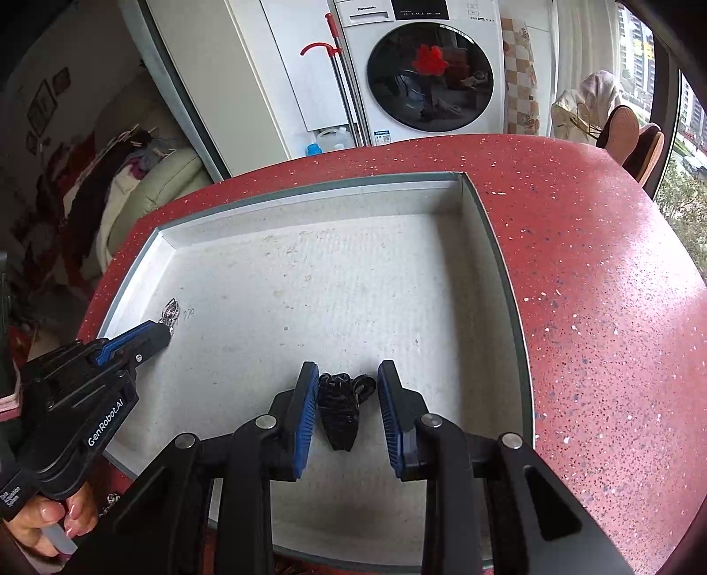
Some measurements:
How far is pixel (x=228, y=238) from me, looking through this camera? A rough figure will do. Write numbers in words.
Twenty-three centimetres.
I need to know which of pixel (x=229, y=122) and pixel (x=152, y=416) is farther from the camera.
Pixel (x=229, y=122).
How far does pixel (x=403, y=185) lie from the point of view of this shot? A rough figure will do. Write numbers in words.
Seventeen centimetres.
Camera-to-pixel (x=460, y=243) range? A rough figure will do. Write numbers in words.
Seventeen centimetres.
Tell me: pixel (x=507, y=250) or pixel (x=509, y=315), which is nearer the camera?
Pixel (x=509, y=315).
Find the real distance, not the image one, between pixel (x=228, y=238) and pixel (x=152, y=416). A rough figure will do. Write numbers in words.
Seventeen centimetres.
